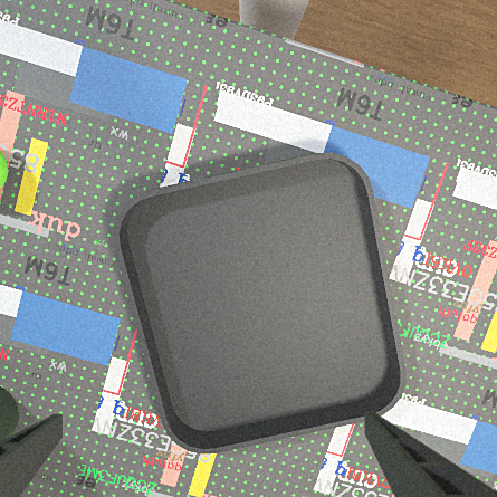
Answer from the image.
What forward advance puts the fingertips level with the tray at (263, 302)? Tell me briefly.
Roughly 0.213 m ahead of the tips.
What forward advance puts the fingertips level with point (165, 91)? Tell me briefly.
Roughly 0.193 m ahead of the tips.
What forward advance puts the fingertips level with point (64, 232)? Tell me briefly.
Roughly 0.209 m ahead of the tips.
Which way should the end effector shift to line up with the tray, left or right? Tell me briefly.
I'd say right.
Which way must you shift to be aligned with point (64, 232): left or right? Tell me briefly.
left
